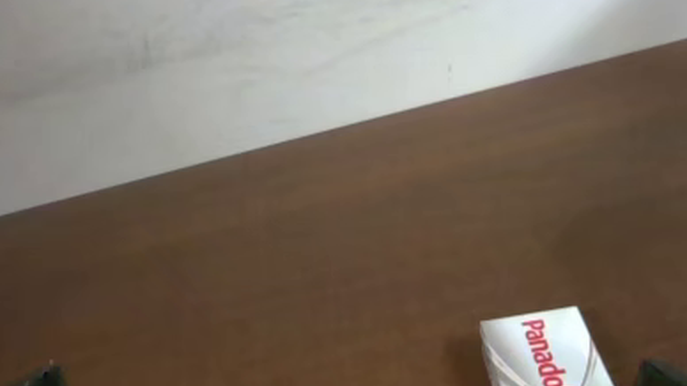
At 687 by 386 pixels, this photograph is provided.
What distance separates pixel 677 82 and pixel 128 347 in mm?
530

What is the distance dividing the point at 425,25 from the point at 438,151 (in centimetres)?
14.8

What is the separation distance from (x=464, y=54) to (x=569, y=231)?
283 mm

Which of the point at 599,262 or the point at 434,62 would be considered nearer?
the point at 599,262

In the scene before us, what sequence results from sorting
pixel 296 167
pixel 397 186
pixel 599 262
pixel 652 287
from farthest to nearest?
pixel 296 167 → pixel 397 186 → pixel 599 262 → pixel 652 287

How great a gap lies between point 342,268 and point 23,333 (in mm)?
252

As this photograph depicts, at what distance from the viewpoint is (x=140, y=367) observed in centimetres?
37.8

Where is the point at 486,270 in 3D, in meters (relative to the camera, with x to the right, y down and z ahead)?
(0.094, 0.050, 0.375)

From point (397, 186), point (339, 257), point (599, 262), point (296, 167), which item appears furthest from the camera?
point (296, 167)

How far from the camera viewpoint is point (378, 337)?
1.143 feet

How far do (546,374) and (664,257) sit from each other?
142mm

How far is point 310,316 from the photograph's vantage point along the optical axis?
38.0cm

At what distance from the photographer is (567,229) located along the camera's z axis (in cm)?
39.1

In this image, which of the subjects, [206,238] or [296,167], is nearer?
[206,238]

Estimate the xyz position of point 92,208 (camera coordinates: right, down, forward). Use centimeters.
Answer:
(-26.6, 1.6, 61.6)

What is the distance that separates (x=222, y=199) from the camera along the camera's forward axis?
55.9 centimetres

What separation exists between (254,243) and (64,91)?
29.4 cm

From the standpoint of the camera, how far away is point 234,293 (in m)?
0.422

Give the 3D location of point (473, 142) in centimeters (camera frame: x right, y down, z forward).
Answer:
(12.1, -4.7, 53.0)

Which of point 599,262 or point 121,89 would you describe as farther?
point 121,89

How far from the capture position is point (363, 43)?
598 mm

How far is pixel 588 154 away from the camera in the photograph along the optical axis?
464 millimetres

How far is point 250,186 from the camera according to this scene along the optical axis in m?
0.566
